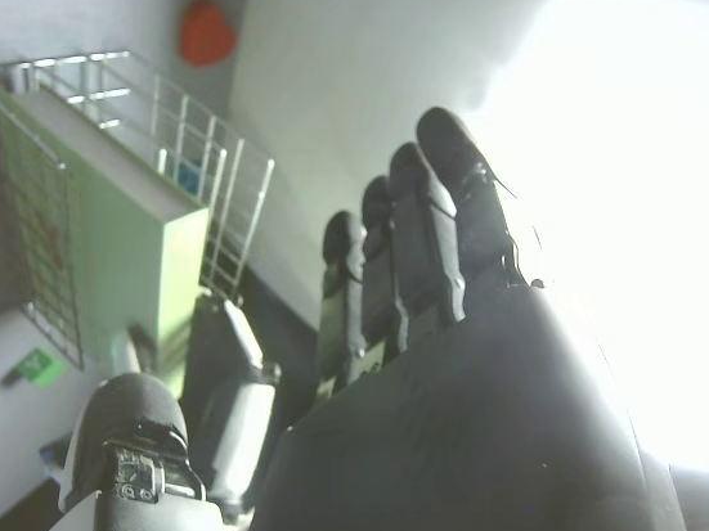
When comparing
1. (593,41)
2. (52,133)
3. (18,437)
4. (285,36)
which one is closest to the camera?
(52,133)

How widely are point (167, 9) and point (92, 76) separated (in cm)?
7.9

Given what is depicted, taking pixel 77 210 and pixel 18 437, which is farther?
pixel 18 437

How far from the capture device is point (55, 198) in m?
0.27

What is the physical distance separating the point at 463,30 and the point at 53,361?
51.2cm

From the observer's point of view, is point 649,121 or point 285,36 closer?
point 649,121

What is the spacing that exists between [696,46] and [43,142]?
0.42 m

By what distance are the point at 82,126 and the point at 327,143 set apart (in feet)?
0.74

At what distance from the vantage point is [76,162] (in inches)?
9.46

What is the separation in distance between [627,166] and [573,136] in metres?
0.05

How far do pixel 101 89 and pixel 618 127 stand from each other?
0.40 m

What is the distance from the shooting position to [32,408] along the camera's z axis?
0.49 m

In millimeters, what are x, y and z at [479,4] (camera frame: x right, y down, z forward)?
(96, -200, 323)

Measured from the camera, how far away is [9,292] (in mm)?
367

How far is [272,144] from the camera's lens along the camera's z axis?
46.2 centimetres

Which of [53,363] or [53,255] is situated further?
[53,363]

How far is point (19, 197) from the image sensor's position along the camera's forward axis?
0.990 feet

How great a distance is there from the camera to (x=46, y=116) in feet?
0.84

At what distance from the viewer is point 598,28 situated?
29.8 centimetres

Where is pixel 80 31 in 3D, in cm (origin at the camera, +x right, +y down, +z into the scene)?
(-18.5, -15.8, 29.3)

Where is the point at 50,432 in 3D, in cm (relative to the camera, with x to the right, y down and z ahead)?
(-40.8, 22.5, 56.3)

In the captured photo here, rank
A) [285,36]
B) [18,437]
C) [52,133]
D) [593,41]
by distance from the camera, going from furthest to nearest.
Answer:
[18,437]
[285,36]
[593,41]
[52,133]

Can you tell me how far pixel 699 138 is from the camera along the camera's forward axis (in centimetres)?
30.0
